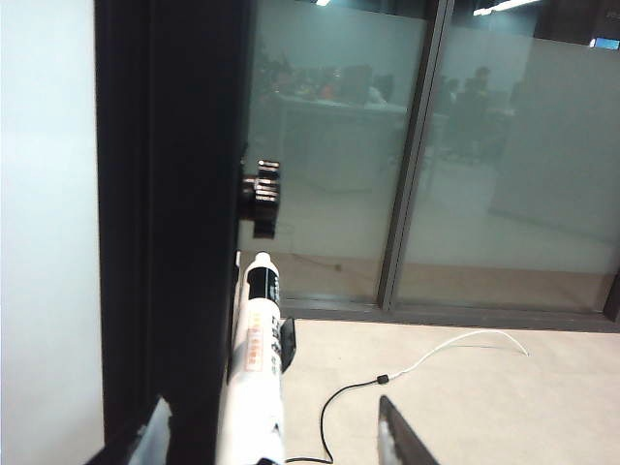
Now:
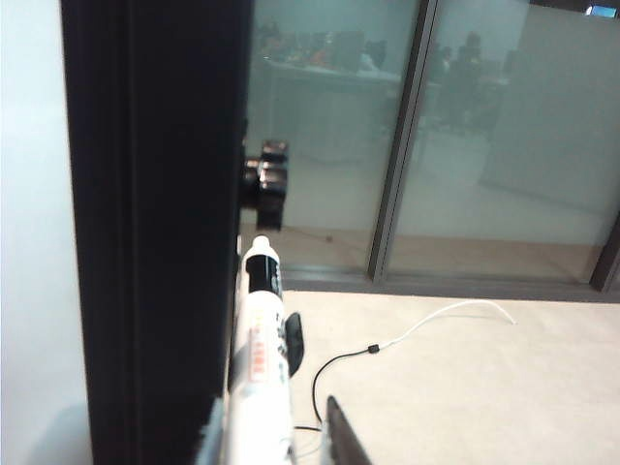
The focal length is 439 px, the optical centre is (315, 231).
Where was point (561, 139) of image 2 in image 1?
[568, 168]
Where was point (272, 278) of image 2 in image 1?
[271, 287]
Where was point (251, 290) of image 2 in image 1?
[251, 297]
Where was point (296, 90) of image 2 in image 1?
[306, 122]
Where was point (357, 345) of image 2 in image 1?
[366, 375]
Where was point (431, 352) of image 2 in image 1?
[442, 382]
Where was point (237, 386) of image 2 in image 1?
[234, 374]
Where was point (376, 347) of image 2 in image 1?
[385, 377]
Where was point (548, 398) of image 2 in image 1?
[563, 432]
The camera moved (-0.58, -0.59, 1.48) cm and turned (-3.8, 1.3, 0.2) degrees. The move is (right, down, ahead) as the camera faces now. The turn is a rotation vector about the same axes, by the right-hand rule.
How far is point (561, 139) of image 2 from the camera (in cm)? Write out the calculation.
Same point in image 1: (568, 168)
Lens distortion: small
Corrected for the turn = (568, 168) rotated by (3.8, -1.3, -0.2) degrees = (558, 138)
Shift in x = 558 - 561 = -3 px, too small to triangulate
Depth by eye ≈ 172.4 cm
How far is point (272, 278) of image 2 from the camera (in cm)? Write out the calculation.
Same point in image 1: (271, 287)
Lens distortion: small
Corrected for the turn = (271, 287) rotated by (3.8, -1.3, -0.2) degrees = (261, 258)
Shift in y = 258 - 278 = -20 px
Pixels from centre = 258 - 231 = 27 px
Depth = (focal length * move down - pixels from centre * move ahead) / shift = (439 * (-0.59) - 27 * 1.48) / (-20) = (-259.01 - 39.96) / (-20) = -298.97 / (-20) = 14.9 cm
